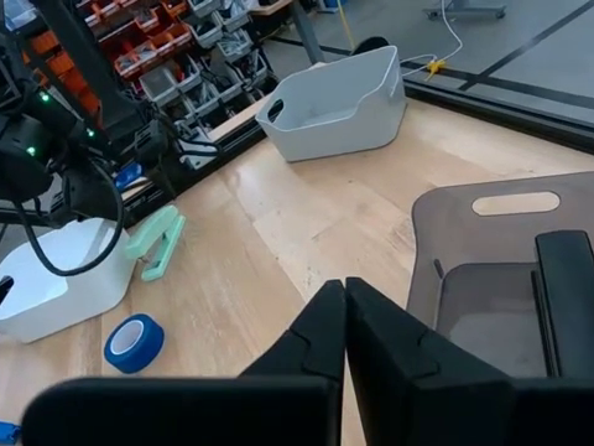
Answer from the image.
which farther the dark grey bin at (486, 297) or the black stapler at (579, 304):
the dark grey bin
the surface at (290, 232) depth value:
0.487 meters
the surface at (199, 397) range from camera:
0.035 meters
the surface at (313, 200) camera range:
0.516 meters
farther from lens, the surface at (15, 319) or the surface at (587, 77):
the surface at (587, 77)
depth reading for the surface at (399, 148):
0.516 meters
viewer distance to the surface at (214, 34):
2.071 meters
